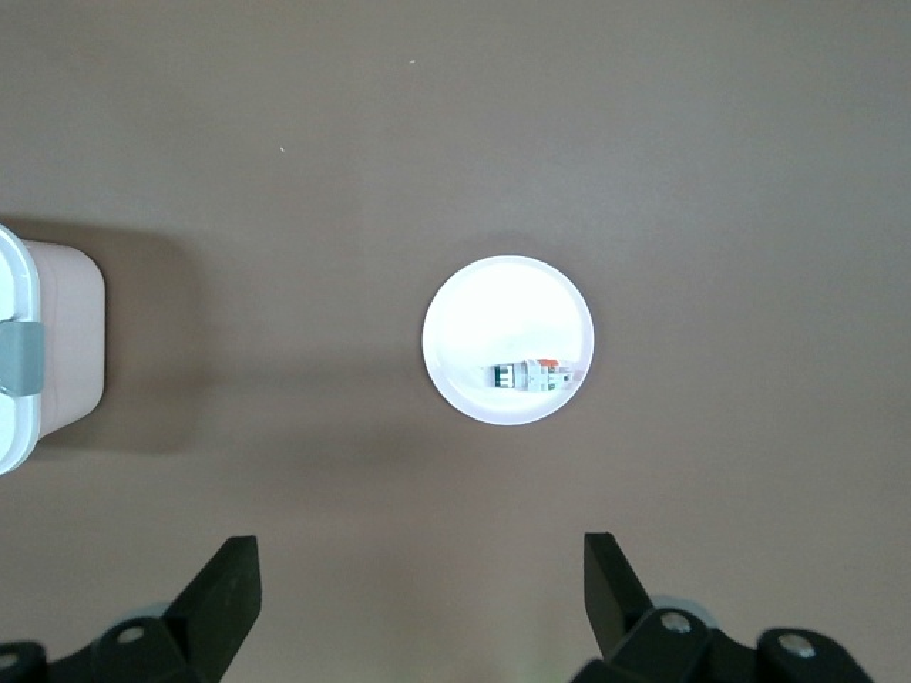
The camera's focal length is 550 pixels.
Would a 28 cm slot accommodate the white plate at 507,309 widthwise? Yep.
